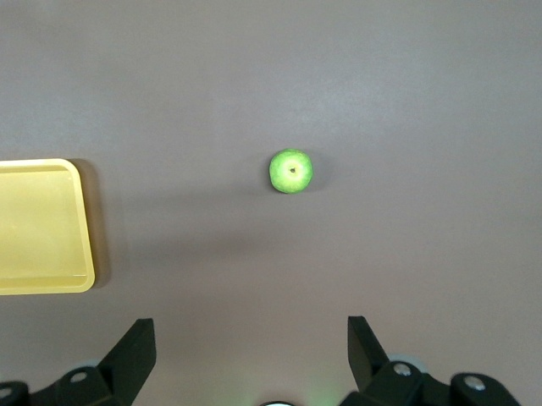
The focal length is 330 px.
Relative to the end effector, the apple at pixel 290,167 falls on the right.
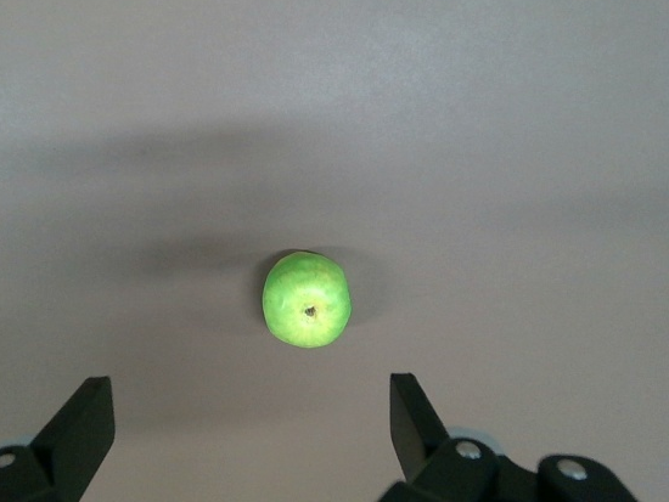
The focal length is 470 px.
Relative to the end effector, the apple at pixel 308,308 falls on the right.
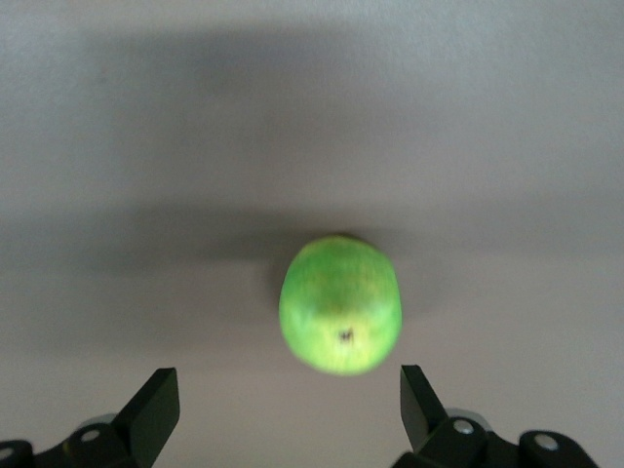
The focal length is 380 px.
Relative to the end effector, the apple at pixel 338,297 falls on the right.
